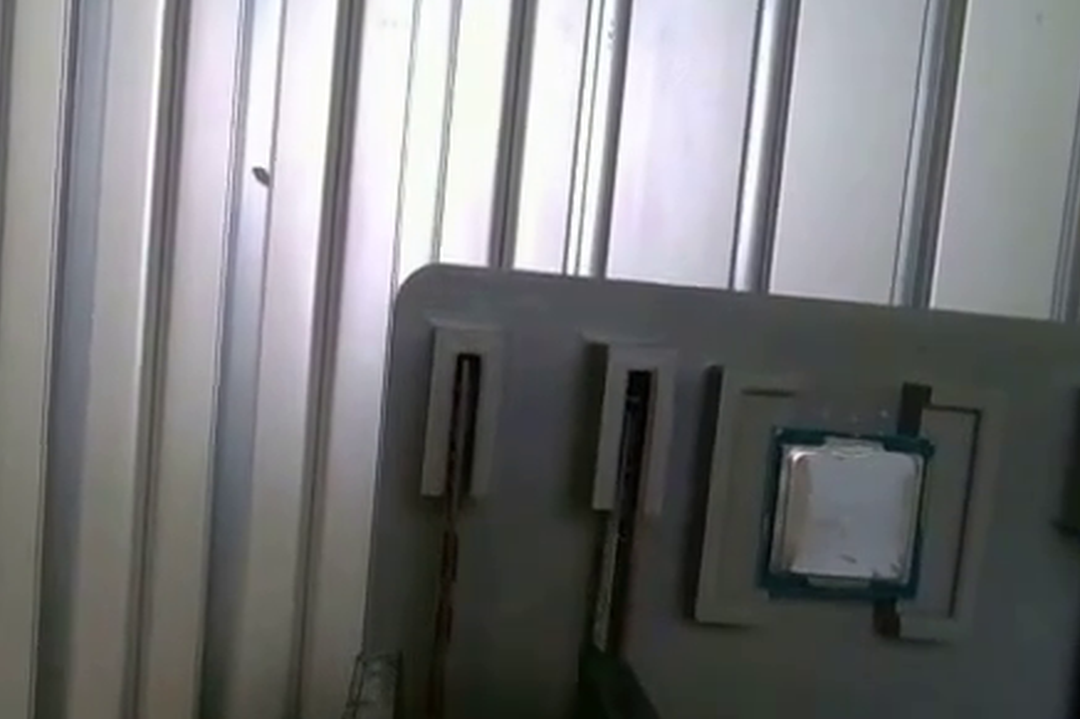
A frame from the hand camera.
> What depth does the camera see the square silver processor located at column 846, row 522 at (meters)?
0.216 m
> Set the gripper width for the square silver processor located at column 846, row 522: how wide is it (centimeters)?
3.2 cm
